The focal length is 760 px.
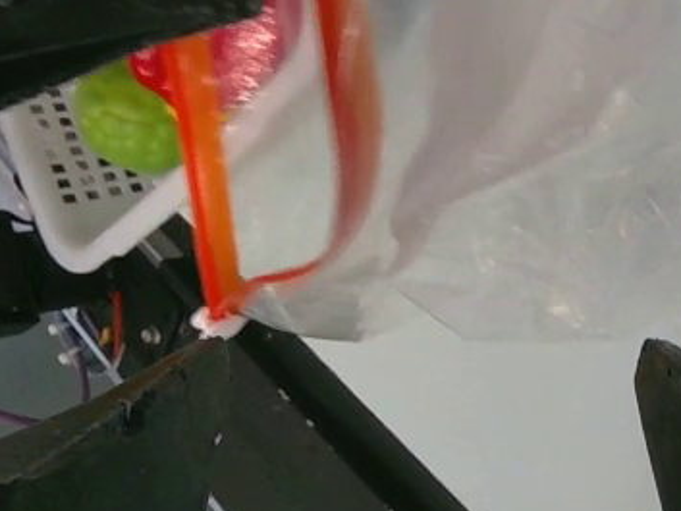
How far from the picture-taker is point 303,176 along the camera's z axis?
0.479 m

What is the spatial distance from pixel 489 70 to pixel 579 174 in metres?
0.071

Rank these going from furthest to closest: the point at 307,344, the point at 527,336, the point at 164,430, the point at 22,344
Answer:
1. the point at 22,344
2. the point at 307,344
3. the point at 527,336
4. the point at 164,430

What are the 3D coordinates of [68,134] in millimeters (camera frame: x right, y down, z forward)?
(-173, -79, 517)

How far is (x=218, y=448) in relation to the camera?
22.09 inches

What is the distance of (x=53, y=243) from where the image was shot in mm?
484

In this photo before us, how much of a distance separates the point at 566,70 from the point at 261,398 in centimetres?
30.0

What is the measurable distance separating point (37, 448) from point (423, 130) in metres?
0.326

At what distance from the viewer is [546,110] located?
359mm

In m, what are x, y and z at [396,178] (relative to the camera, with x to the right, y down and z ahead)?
(0.031, -0.042, 0.412)

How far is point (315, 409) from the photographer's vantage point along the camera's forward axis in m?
0.503

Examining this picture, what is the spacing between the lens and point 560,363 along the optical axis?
0.375 meters

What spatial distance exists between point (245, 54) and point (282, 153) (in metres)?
0.148

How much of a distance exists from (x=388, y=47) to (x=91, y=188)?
0.219 metres

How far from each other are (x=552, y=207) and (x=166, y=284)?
12.45 inches

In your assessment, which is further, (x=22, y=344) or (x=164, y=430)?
(x=22, y=344)

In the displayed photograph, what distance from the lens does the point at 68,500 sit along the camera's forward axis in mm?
92

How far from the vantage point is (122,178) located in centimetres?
51.8

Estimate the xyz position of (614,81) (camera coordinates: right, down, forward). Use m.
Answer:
(0.125, -0.080, 0.337)

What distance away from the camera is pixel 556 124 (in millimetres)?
356

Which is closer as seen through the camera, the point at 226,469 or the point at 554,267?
the point at 554,267

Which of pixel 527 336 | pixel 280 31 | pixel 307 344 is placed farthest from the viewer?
pixel 307 344

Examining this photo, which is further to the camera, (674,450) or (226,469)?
(226,469)
